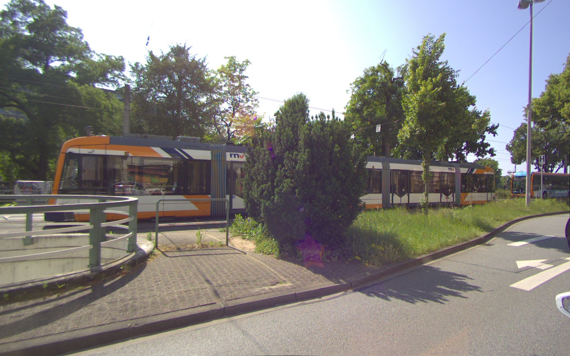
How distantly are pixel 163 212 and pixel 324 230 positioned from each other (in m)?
8.20

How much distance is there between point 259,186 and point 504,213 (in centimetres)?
1274

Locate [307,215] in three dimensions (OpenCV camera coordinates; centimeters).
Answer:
(41, 69, 587)

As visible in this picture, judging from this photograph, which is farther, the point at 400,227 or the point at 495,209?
the point at 495,209

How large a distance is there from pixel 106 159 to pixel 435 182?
2017cm

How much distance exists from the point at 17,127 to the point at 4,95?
10.1 ft

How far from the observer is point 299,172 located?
565 cm

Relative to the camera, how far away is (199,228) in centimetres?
997

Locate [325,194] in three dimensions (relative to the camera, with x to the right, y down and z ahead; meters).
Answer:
(0.76, 0.28, 5.75)

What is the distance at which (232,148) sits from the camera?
43.5 ft

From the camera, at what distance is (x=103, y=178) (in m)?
10.8

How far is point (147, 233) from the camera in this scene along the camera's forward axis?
7.97 meters

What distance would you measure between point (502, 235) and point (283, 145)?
7538 mm

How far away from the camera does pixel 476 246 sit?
7.20 m

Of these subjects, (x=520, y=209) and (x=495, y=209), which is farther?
(x=520, y=209)

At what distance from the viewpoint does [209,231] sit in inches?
329

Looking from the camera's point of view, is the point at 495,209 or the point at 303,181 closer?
the point at 303,181

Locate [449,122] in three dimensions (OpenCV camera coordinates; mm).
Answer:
(5800, -1972, 10463)

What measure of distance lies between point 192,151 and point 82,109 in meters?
21.1

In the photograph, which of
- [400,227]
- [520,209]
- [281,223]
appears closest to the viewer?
[281,223]

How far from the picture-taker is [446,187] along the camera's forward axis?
847 inches

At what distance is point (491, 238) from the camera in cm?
848

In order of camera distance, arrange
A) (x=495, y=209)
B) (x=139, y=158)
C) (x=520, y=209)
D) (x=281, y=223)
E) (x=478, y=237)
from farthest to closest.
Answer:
(x=520, y=209), (x=495, y=209), (x=139, y=158), (x=478, y=237), (x=281, y=223)
